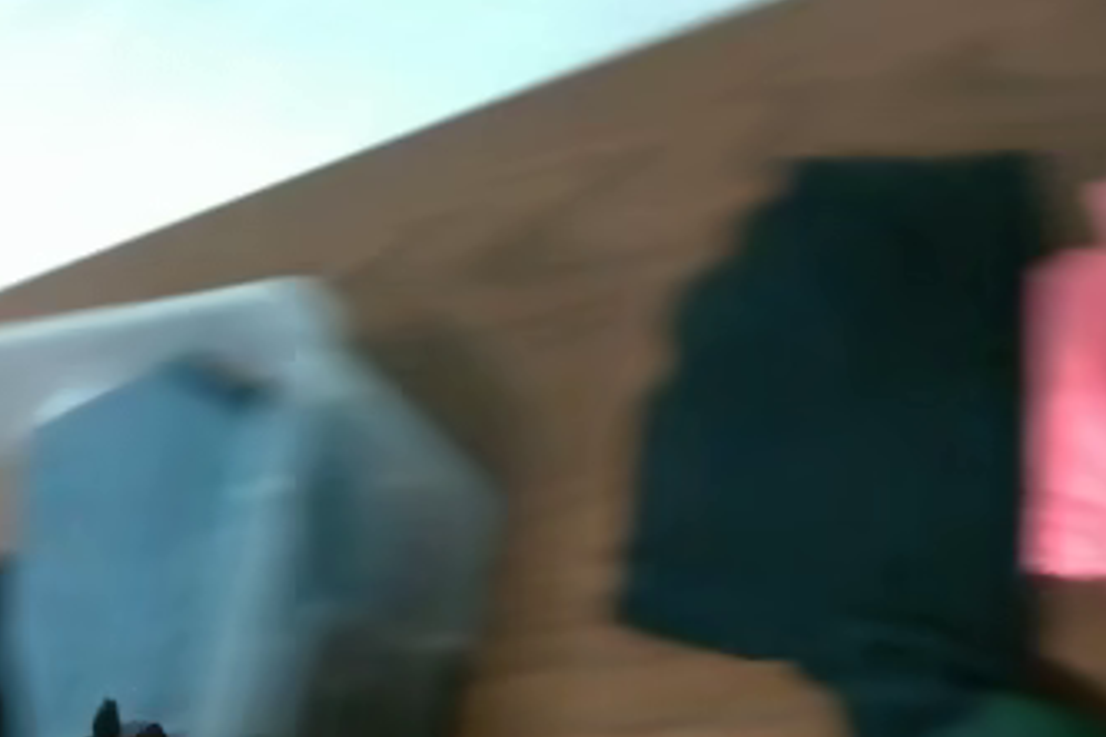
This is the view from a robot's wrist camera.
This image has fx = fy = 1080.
Operator: Suppose the image is mirrored so that its left and right trade places. Is the black garment located at (x=822, y=559) then on the left or right side? Answer in JSON.
Robot: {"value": "left"}
Operator: Suppose the picture is shown in a mirror. Does the black garment located at (x=822, y=559) then appear on the right? Answer in JSON.
Robot: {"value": "no"}
